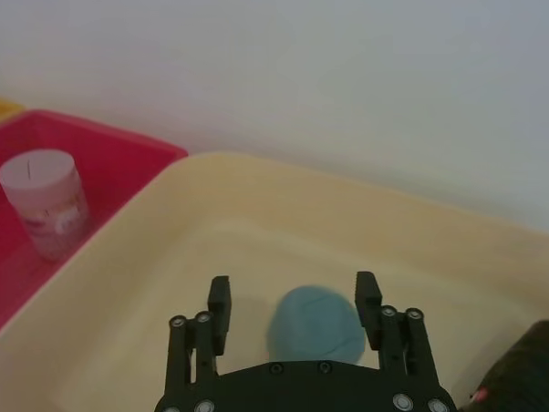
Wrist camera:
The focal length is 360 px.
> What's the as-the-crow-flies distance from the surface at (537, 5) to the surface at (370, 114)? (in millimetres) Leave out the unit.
136
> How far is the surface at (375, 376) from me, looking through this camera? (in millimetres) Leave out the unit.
105
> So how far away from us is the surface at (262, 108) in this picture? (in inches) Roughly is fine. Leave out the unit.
14
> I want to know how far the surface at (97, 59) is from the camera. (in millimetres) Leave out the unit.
375
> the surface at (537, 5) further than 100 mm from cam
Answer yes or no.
Yes
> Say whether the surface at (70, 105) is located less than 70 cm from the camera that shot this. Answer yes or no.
Yes
